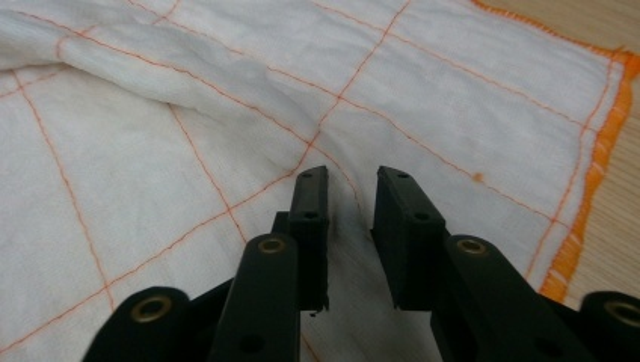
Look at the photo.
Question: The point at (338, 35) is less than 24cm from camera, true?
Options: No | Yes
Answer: Yes

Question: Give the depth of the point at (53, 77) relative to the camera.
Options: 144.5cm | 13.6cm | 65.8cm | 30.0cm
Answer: 13.6cm

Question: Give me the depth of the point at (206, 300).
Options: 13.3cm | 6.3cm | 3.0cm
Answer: 6.3cm

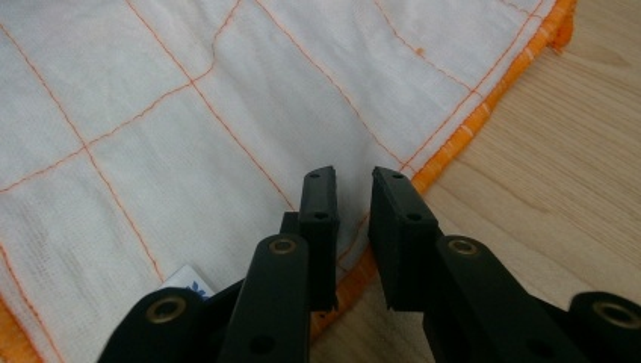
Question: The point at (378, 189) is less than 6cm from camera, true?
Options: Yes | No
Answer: No

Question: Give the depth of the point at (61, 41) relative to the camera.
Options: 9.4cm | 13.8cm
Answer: 13.8cm

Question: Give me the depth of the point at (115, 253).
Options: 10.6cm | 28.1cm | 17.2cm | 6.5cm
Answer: 10.6cm

